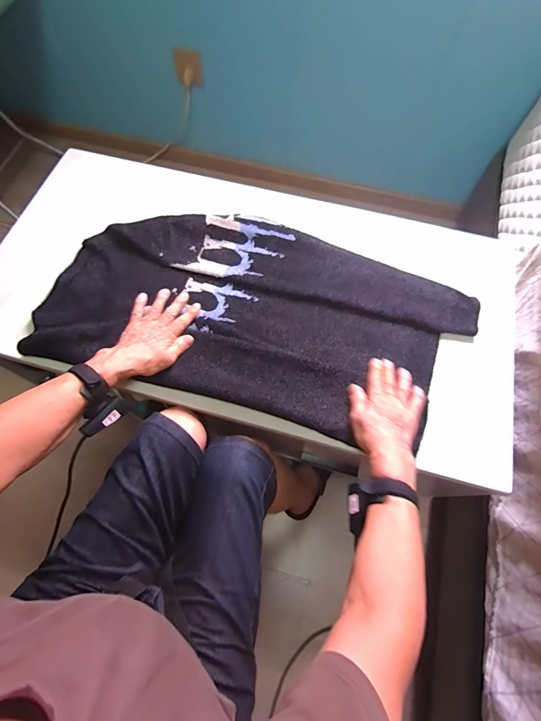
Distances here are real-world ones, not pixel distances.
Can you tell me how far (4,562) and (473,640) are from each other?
108.3 cm

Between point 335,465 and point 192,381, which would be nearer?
point 192,381

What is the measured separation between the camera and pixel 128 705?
0.825ft

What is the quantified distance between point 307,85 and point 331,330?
0.98 meters

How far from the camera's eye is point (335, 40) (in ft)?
3.36

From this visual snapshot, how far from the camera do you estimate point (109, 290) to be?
0.65m

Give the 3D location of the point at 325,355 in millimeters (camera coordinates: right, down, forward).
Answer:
(94, -8, 603)

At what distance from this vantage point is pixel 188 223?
2.206 ft

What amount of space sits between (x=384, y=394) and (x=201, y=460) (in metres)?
0.31

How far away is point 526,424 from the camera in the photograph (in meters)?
0.60

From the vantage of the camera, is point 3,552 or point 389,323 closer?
point 389,323

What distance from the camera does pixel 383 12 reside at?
952 millimetres

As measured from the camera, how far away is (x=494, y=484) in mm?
539

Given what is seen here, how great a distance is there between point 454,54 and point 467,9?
0.314ft

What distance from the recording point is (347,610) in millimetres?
342

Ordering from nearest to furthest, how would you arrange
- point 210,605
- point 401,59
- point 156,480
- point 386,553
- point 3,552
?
1. point 386,553
2. point 210,605
3. point 156,480
4. point 3,552
5. point 401,59

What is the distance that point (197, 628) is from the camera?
0.45 meters

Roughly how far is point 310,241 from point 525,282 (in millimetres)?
439

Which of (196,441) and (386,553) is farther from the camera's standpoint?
(196,441)

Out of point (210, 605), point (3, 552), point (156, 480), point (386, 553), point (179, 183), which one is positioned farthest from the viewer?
point (3, 552)

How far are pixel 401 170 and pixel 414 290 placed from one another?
2.828 feet

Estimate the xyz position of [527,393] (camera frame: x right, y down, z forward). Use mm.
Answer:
(448, 58, 613)

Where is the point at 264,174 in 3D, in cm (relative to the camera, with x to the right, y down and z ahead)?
(-2.2, -68.4, 129.6)
